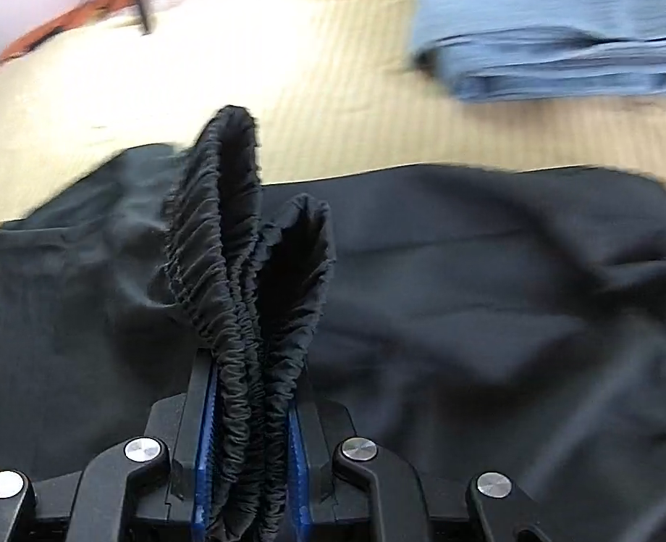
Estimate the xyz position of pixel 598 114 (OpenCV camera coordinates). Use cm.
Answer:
(16.8, -9.0, 22.8)

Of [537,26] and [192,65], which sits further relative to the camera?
[192,65]

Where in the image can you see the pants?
(491, 314)

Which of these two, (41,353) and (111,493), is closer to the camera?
(111,493)

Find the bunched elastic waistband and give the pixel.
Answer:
(239, 256)

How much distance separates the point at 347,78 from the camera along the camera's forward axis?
0.944 ft

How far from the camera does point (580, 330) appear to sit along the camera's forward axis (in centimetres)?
17.0

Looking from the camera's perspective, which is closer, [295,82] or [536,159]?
[536,159]

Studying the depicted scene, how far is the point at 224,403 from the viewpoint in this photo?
0.096m

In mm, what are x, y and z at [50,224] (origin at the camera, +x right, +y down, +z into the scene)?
(-203, -33, 278)

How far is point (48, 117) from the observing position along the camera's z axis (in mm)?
382

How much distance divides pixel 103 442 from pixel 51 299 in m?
0.113

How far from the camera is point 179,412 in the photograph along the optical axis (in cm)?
8.7

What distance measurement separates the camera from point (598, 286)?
17.3 centimetres

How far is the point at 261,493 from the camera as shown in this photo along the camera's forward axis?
98mm

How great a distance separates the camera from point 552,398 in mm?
163

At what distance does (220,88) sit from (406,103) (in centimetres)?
14.6

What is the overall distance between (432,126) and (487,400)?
0.525ft

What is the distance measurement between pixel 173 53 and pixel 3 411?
33.5cm
